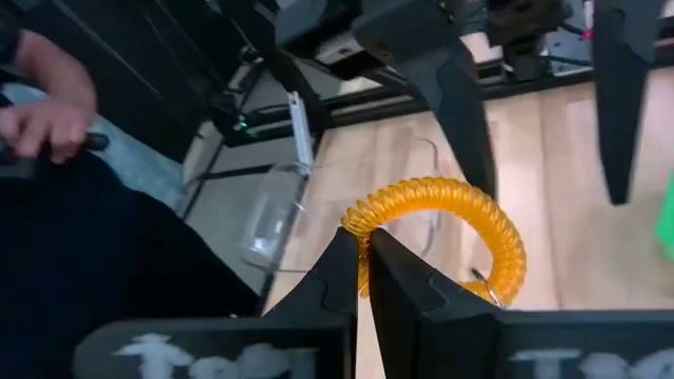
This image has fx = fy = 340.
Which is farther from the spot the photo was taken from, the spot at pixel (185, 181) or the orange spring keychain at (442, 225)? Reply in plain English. The spot at pixel (185, 181) is farther.
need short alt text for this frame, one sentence A black gripper holds a curved orange coil above a light wooden table.
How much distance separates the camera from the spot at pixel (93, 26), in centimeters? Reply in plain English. Somewhere near 216 centimeters.
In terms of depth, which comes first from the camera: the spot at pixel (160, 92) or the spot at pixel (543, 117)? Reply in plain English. Closer: the spot at pixel (543, 117)
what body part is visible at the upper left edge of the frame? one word Hand
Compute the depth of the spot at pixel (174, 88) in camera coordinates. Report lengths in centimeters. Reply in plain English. Somewhere near 268 centimeters.
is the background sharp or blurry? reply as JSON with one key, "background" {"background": "blurry"}
